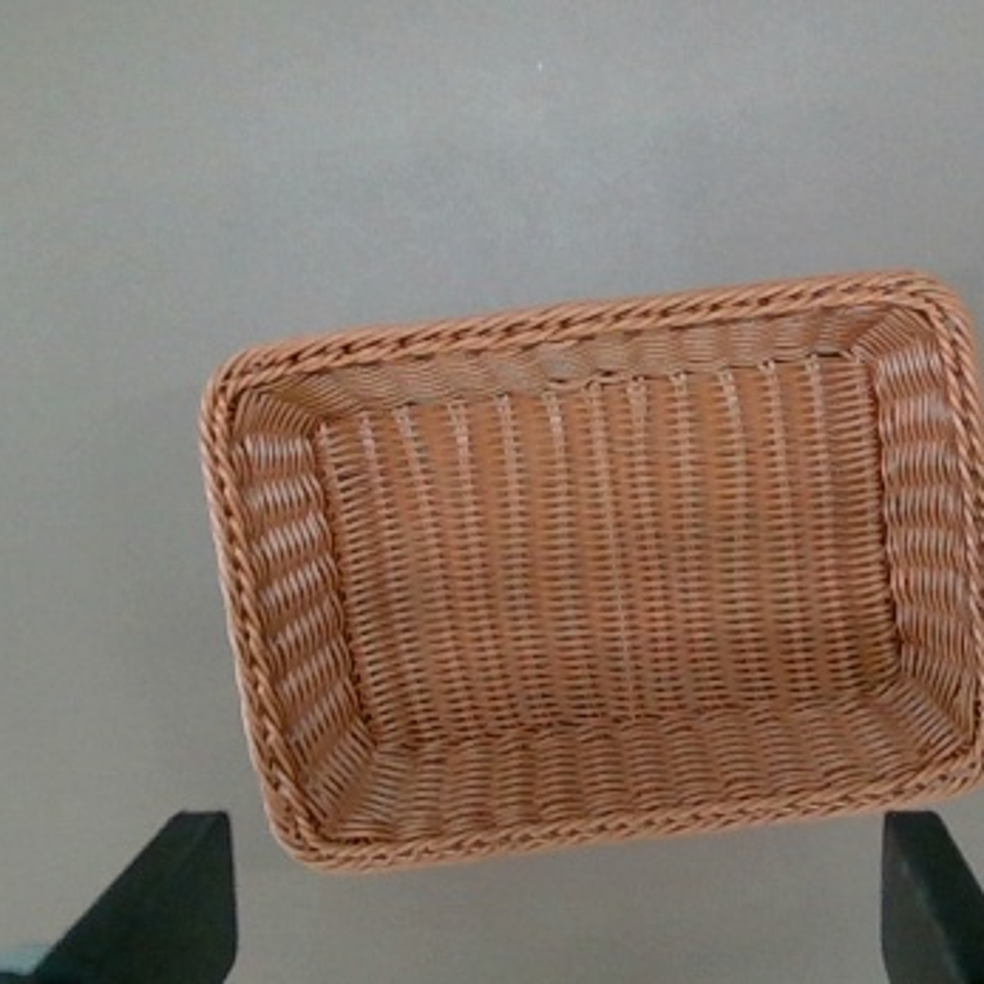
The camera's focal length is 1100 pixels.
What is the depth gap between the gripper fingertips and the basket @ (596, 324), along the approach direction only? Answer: 32.5 centimeters
